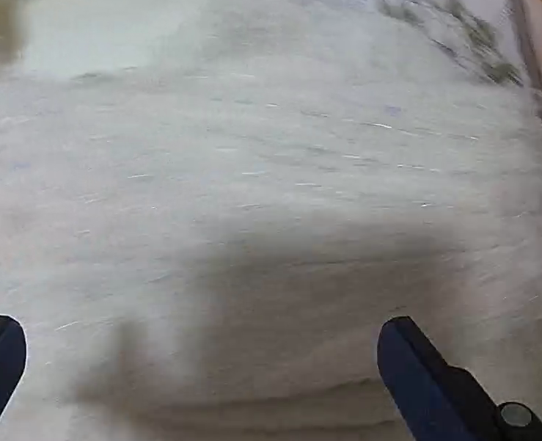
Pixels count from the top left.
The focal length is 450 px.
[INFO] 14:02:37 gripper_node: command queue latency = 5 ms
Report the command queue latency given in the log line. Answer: The command queue latency is 5 ms.
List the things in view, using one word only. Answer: Fabric
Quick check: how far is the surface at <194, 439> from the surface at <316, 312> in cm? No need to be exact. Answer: 8 cm.
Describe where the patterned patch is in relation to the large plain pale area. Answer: The patterned patch is next to the plain pale area, along its upper right edge.
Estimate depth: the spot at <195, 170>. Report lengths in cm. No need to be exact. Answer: 24 cm.
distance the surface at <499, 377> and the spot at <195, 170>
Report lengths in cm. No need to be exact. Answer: 21 cm.
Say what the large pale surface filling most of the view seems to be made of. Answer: Soft, wrinkled fabric
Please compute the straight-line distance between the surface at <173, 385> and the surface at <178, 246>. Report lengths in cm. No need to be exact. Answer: 7 cm.
